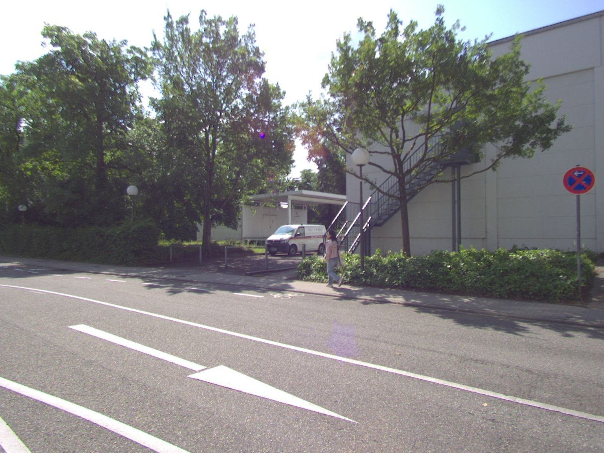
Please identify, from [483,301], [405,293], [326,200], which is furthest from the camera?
[326,200]

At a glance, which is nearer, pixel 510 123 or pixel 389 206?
pixel 510 123

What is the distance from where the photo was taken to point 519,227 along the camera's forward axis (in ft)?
50.9

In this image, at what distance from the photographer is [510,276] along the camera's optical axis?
958 cm

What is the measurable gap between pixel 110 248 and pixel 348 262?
14.2 m

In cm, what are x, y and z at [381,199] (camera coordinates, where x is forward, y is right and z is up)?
(1844, 361, 118)

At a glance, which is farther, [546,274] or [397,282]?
[397,282]

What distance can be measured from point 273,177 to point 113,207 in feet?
37.4

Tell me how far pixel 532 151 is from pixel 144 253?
16270 millimetres

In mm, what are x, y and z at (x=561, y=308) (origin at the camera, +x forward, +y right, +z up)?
(8287, 5167, -1584)

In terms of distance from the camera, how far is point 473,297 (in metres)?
9.53

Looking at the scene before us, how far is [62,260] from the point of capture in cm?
2361

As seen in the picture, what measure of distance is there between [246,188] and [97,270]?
31.1 ft

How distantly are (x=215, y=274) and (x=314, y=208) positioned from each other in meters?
39.5

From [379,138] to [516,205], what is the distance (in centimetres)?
572

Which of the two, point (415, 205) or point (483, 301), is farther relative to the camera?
point (415, 205)

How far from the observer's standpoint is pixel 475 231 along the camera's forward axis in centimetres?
1629

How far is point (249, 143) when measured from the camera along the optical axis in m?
21.9

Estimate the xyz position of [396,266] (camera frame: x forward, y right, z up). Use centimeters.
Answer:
(1135, 263, -109)

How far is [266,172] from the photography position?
21205mm

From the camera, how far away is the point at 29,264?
22222mm

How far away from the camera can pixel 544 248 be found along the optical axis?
40.5ft

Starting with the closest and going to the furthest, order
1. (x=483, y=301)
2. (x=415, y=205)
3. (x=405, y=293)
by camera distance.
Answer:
(x=483, y=301)
(x=405, y=293)
(x=415, y=205)
